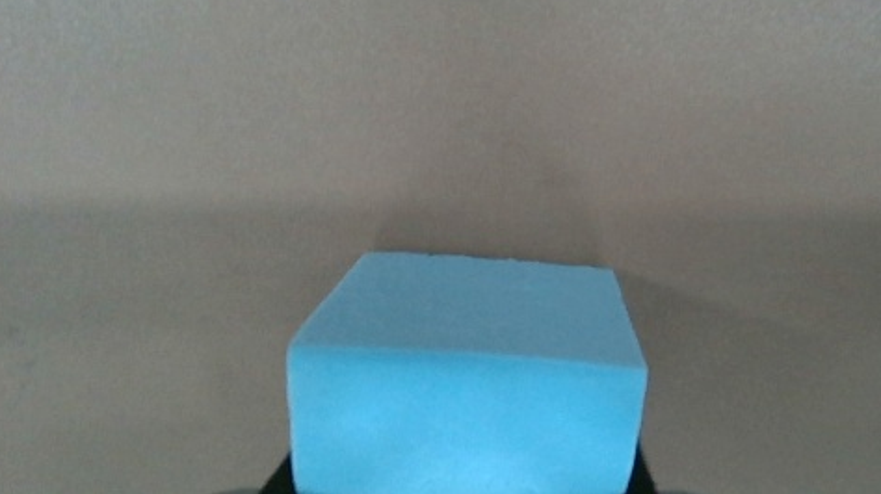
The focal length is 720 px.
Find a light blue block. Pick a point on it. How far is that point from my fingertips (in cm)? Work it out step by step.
Where the fingertips would meet: at (469, 478), depth ≈ 16.4 cm
Light blue block: at (469, 392), depth ≈ 11.8 cm
Ahead = object depth − fingertip depth = 11.8 − 16.4 = -4.6 cm
Right of the fingertips ≈ 0.3 cm
Down from the fingertips ≈ -3.2 cm
Total distance = √(ahead² + right² + down²) = √((-4.6)² + 0.3² + (-3.2)²) = 5.6 cm
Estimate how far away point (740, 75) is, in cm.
16.7
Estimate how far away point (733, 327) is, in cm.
17.5
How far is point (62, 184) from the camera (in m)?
0.17
